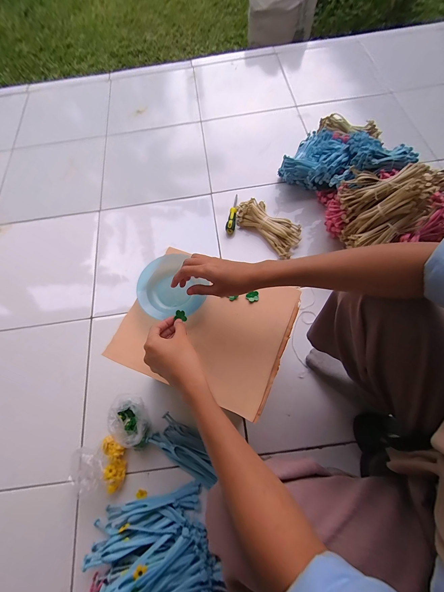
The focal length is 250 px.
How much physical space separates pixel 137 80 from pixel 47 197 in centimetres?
76.3

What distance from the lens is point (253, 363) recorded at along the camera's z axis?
43.0cm

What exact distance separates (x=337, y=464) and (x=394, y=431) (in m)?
0.14

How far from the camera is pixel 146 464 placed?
23.15 inches

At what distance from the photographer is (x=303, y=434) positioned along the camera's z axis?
0.59 metres

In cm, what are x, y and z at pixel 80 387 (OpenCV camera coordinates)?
(-41.5, 26.8, 73.4)

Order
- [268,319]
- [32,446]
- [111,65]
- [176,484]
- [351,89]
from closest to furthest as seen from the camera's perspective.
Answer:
[268,319], [176,484], [32,446], [351,89], [111,65]

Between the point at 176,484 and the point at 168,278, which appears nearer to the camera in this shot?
the point at 168,278

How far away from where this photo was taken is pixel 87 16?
5.665ft

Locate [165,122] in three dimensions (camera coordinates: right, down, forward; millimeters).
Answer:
(-318, -979, 1409)

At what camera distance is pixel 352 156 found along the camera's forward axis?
0.71 meters

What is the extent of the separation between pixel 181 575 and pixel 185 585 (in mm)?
14

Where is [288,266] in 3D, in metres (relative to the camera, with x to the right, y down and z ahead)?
(0.091, -0.040, 0.342)

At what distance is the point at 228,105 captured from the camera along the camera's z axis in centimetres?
121.2

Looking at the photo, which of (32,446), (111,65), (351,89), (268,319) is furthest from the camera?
(111,65)

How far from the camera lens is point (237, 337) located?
439 millimetres

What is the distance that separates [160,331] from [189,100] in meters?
1.37

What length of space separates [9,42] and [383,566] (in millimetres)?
2826

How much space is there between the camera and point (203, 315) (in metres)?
0.44

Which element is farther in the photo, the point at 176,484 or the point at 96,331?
the point at 96,331

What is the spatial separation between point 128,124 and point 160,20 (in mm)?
909

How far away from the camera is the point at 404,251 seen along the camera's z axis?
288mm

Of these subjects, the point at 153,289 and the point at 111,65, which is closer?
the point at 153,289
